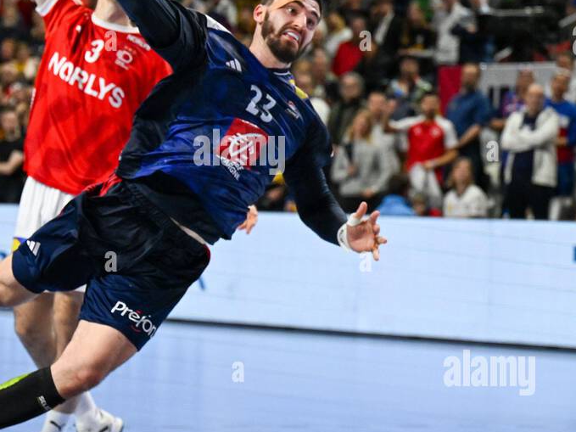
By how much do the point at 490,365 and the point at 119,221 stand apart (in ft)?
23.9

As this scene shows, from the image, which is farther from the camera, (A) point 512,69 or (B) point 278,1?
(A) point 512,69

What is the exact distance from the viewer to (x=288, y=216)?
14971 millimetres

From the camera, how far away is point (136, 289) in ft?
18.6

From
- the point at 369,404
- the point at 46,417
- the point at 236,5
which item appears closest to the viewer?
the point at 46,417

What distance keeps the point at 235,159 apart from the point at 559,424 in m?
4.24

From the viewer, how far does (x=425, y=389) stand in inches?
428

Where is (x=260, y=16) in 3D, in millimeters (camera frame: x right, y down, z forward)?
(-114, -809, 5956)

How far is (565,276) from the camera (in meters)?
13.5

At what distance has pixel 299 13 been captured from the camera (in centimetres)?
583

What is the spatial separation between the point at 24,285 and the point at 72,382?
50cm

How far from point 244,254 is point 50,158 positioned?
329 inches

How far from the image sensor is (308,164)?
246 inches

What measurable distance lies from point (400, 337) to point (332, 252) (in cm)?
107

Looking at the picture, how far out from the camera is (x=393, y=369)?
474 inches

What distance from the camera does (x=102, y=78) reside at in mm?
6782

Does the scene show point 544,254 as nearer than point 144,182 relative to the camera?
No

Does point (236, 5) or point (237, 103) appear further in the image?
point (236, 5)

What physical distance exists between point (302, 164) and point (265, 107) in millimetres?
473

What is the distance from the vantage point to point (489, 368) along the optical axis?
40.6 ft

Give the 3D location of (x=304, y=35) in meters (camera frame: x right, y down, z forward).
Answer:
(0.07, -0.72, 5.89)

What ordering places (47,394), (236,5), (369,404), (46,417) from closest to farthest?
(47,394) < (46,417) < (369,404) < (236,5)

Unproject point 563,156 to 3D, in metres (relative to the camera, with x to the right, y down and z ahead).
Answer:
(2.67, -0.58, 14.31)
